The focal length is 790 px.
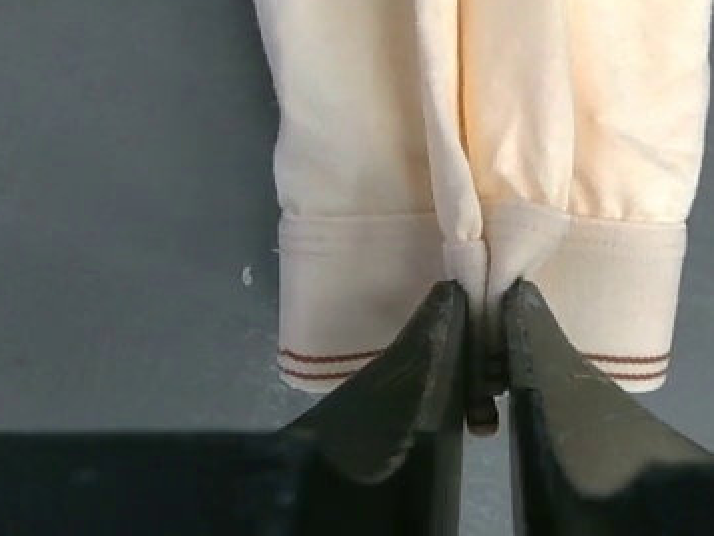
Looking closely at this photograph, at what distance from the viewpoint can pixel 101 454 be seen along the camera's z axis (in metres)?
0.037

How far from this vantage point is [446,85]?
13.8cm

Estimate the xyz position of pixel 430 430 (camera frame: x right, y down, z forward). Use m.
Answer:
(0.008, 0.017, 0.084)

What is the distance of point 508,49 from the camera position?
135 mm

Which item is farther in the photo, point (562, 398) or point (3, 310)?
point (3, 310)

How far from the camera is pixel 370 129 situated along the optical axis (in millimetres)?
149

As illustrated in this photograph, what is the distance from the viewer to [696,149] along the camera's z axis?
14.8 centimetres

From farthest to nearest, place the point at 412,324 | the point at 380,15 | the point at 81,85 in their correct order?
the point at 81,85, the point at 380,15, the point at 412,324

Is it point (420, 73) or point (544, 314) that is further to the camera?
point (420, 73)

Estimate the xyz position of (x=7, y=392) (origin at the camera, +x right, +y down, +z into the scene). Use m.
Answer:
(-0.075, 0.027, 0.186)

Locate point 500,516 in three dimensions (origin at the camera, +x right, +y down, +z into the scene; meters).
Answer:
(0.035, 0.060, 0.192)

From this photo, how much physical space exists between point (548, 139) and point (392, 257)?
0.039 meters

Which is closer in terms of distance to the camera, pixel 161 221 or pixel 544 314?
pixel 544 314

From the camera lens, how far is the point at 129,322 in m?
0.181

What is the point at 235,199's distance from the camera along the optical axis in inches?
6.76

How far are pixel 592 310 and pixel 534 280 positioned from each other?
0.013 meters

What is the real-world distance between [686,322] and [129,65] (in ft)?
0.442

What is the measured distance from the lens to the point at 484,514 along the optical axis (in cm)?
19.2

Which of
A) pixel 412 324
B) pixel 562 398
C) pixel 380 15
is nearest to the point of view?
pixel 562 398

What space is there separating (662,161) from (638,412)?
0.079 m

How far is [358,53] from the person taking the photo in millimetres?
146

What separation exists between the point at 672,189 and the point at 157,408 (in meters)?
0.122

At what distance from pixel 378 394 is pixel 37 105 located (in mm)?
112
